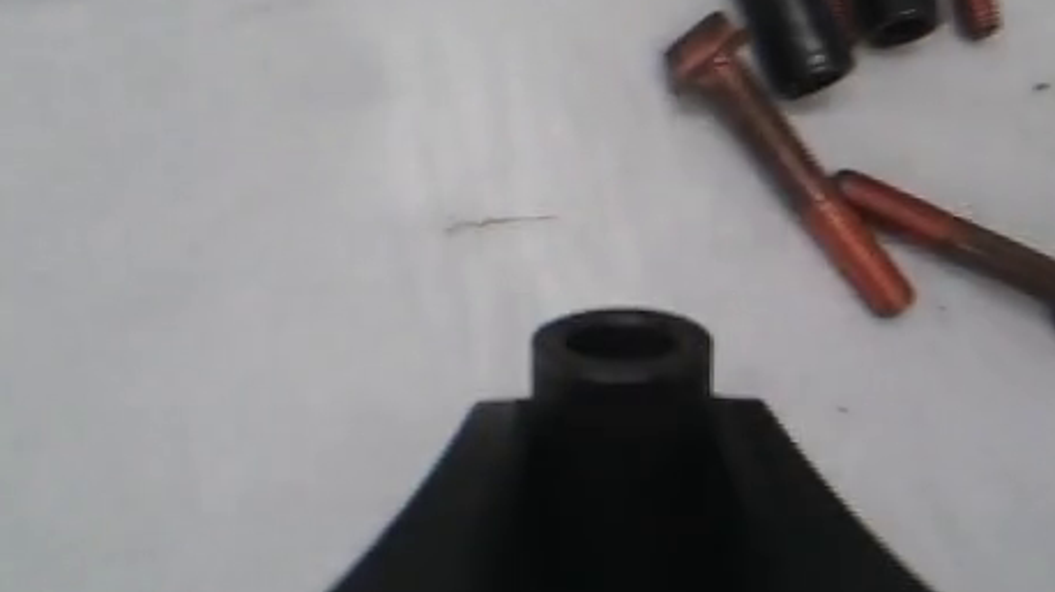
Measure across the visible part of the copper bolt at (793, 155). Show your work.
Physical span ~ 6.8 cm
Endpoints: (686, 35), (909, 284)
Span in pixels = sqrt((909 - 686)**2 + (284 - 35)**2) = 334 px
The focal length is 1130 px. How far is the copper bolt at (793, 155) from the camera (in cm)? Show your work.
Distance from the camera = focal length * physical span / span in pixels = 1130 * 6.8 / 334 = 23.0 cm
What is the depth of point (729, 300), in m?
0.220
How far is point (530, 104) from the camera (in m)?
0.216
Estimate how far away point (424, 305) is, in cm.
19.4
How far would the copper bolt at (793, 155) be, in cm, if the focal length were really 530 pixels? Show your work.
Distance from the camera = focal length * physical span / span in pixels = 530 * 6.8 / 334 = 10.8 cm
